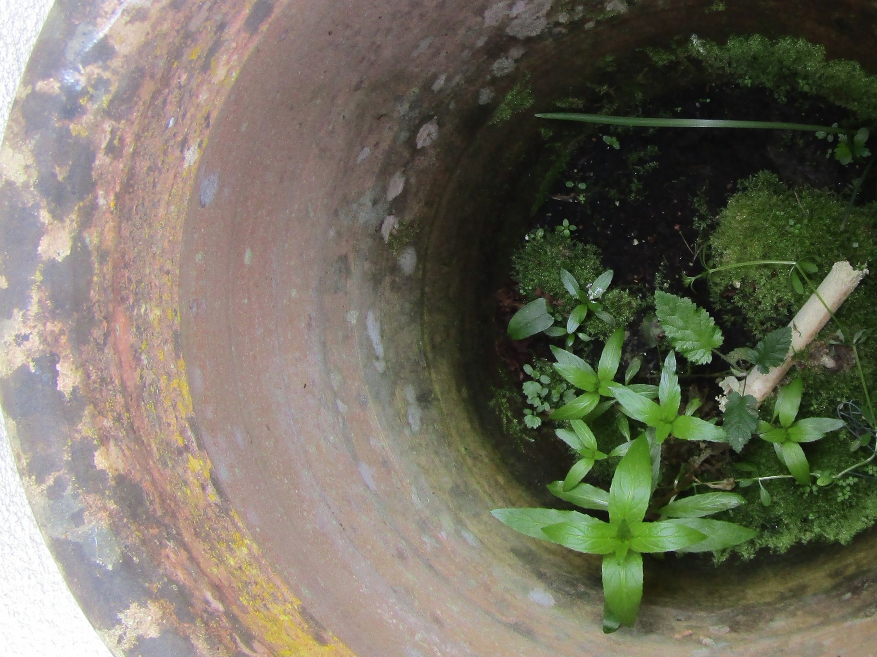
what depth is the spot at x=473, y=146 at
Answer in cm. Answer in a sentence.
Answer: It's about 74.2 centimetres away.
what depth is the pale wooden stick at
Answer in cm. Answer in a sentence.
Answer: It's about 75.0 centimetres away.
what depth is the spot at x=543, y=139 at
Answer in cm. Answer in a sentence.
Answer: It's about 77.5 centimetres away.
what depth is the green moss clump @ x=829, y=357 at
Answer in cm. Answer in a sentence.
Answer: It's about 75.8 centimetres away.
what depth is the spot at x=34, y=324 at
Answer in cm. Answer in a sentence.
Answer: It's about 49.0 centimetres away.
